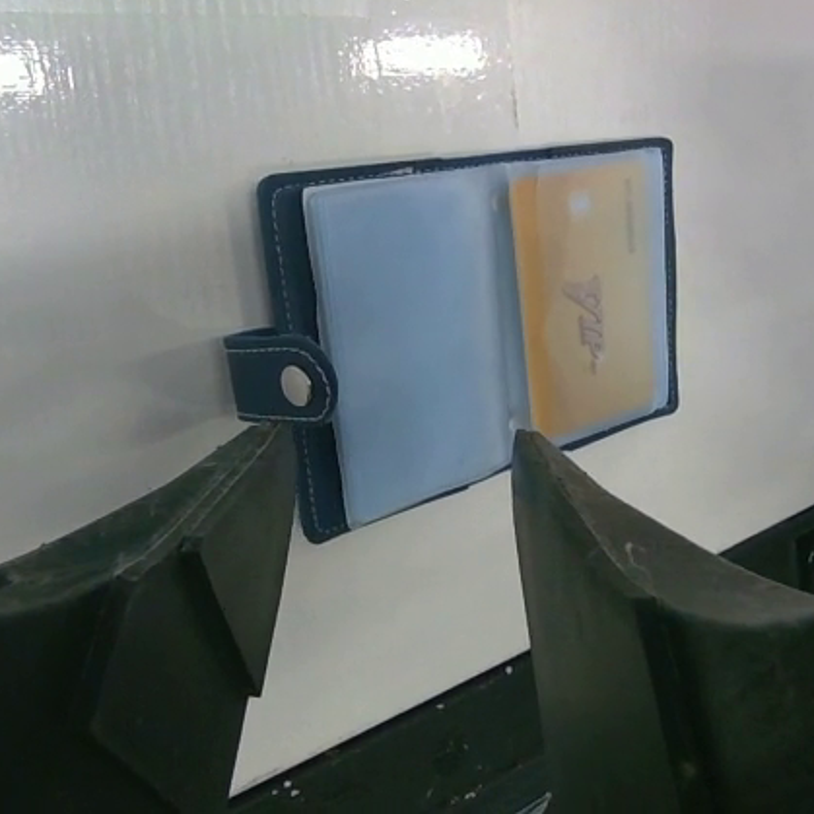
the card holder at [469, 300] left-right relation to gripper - Right
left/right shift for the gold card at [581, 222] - 5 centimetres to the right
